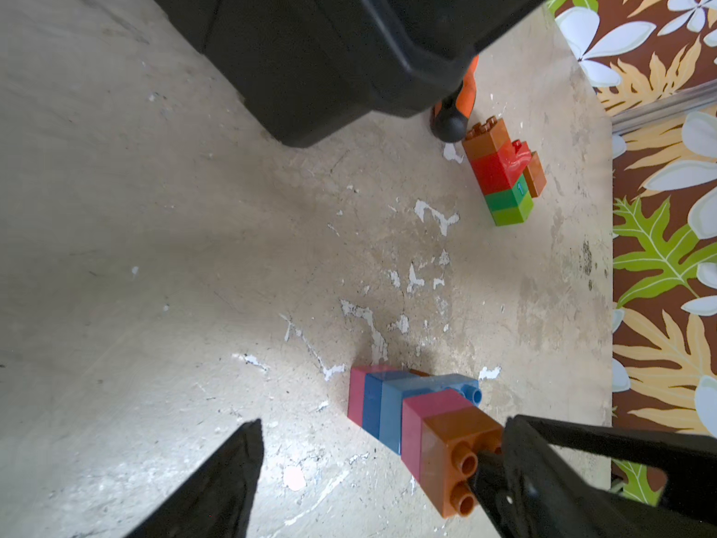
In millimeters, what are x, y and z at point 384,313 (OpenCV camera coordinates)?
(21, 31, 234)

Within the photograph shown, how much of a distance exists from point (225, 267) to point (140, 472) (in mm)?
93

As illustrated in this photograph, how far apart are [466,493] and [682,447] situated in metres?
0.086

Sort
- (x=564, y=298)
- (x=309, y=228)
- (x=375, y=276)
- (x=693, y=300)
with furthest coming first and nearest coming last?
(x=693, y=300)
(x=564, y=298)
(x=375, y=276)
(x=309, y=228)

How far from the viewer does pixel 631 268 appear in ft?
2.045

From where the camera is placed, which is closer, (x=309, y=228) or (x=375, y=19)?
(x=375, y=19)

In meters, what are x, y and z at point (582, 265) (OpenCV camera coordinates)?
(0.381, -0.005, 0.490)

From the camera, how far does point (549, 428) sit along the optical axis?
141 millimetres

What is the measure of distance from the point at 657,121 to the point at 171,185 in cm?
93.8

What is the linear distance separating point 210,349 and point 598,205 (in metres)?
0.684

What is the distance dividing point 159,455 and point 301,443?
7.1 centimetres

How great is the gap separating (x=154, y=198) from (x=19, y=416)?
92mm

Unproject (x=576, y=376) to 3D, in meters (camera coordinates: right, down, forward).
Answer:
(0.344, 0.157, 0.457)

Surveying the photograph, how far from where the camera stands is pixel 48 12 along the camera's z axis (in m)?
0.137

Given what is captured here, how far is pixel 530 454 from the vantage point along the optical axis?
81mm

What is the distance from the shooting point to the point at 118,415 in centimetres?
14.5

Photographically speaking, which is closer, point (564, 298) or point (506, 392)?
point (506, 392)

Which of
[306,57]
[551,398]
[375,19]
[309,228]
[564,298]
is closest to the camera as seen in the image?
[375,19]

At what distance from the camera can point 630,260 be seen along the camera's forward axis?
626 millimetres

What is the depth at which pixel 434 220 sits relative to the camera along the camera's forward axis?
0.271m

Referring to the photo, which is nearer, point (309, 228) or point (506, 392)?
point (309, 228)

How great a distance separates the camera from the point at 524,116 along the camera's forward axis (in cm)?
38.5

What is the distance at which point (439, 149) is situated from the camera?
0.278m
